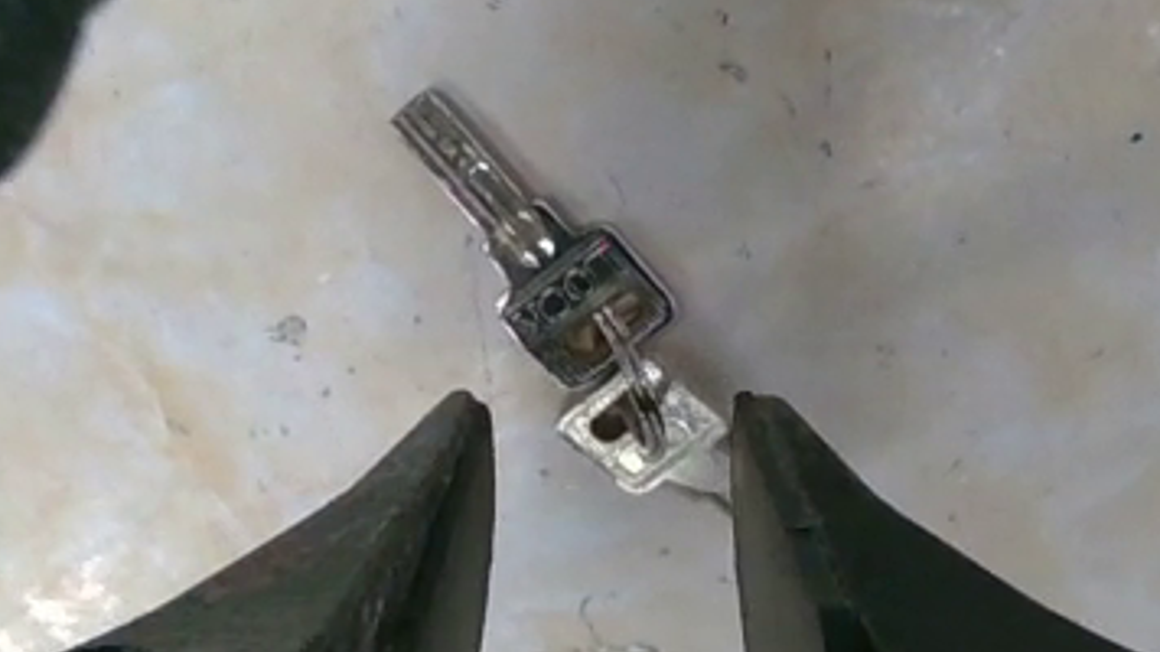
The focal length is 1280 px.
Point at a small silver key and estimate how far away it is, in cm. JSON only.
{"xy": [581, 291], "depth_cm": 15.8}
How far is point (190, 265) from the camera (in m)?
0.159
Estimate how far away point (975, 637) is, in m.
0.078
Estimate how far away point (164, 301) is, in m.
0.161
